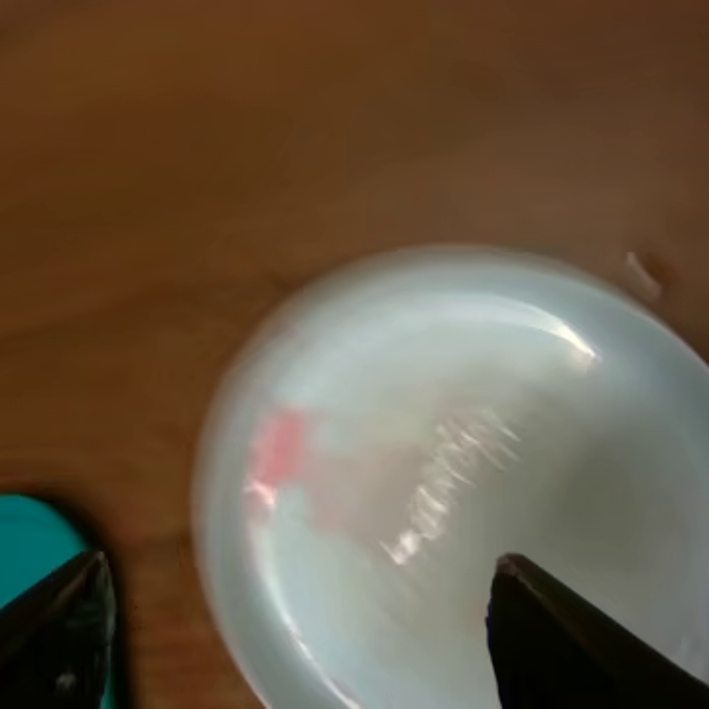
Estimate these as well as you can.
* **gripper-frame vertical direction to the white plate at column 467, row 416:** Down
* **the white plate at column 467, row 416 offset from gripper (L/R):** Right: 5.9 cm
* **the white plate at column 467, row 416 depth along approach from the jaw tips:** 12.4 cm
